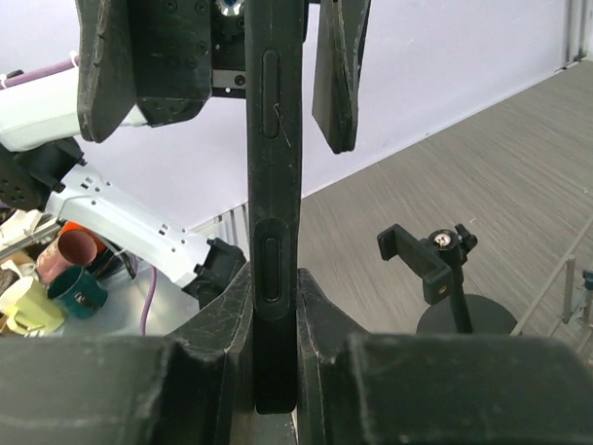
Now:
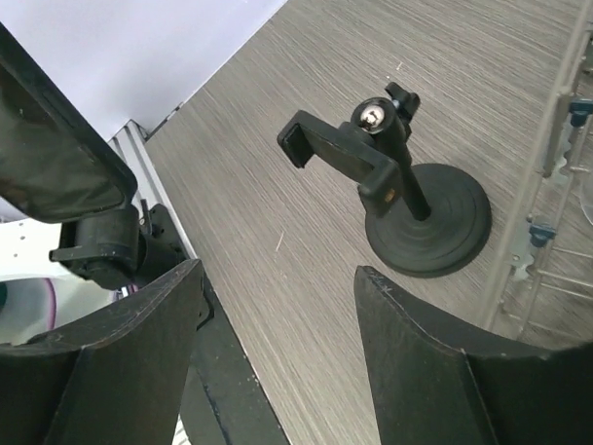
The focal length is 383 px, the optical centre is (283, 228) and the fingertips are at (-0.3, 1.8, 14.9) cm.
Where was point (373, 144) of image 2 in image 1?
[439, 255]
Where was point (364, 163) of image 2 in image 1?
[430, 264]
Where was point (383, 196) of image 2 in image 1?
[438, 288]
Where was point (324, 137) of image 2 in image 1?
[409, 243]
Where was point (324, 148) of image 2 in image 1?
[406, 250]
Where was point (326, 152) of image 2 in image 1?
[406, 254]
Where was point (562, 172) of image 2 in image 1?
[577, 322]
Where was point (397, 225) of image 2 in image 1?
[442, 319]
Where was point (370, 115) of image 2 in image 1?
[441, 239]
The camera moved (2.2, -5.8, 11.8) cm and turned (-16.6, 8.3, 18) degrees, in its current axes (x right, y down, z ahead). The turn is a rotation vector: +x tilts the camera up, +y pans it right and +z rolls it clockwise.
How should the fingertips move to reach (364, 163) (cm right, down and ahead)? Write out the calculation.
Same point in image 1: (430, 264)
Lens distortion: small
Without the rotation = (430, 264) rotated by (16.6, -8.3, -18) degrees = (360, 116)
Disparity in y = 116 − 163 = -47 px
Pixels from centre = 116 − 228 = -112 px
Depth = (focal length × move down − pixels from centre × move ahead) ÷ disparity = (383 × (-5.8) − (-112) × 11.8) ÷ (-47) = (-2221.4 − (-1321.6)) ÷ (-47) = -899.8 ÷ (-47) = 19.1 cm
Right of the camera = (x − centre x) × depth ÷ focal length = (364 − 283) × 19.1 ÷ 383 = 4.0 cm
Down from the camera = (y − centre y) × depth ÷ focal length = (163 − 228) × 19.1 ÷ 383 = -3.2 cm
From the fingertips = (right, down, depth) − fingertips = (4.0, -3.2, 19.1) − (-0.3, 1.8, 14.9) = (4.3, -5.0, 4.2) cm
Between the fingers? no
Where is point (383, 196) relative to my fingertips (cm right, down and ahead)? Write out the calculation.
Same point in image 1: (438, 288)
Lens distortion: small
Without the rotation = (438, 288) rotated by (16.6, -8.3, -18) degrees = (372, 137)
Disparity in y = 137 − 196 = -59 px
Pixels from centre = 137 − 228 = -91 px
Depth = (focal length × move down − pixels from centre × move ahead) ÷ disparity = (383 × (-5.8) − (-91) × 11.8) ÷ (-59) = (-2221.4 − (-1073.8)) ÷ (-59) = -1147.6 ÷ (-59) = 19.5 cm
Right of the camera = (x − centre x) × depth ÷ focal length = (383 − 283) × 19.5 ÷ 383 = 5.1 cm
Down from the camera = (y − centre y) × depth ÷ focal length = (196 − 228) × 19.5 ÷ 383 = -1.6 cm
From the fingertips = (right, down, depth) − fingertips = (5.1, -1.6, 19.5) − (-0.3, 1.8, 14.9) = (5.4, -3.4, 4.6) cm
Between the fingers? no
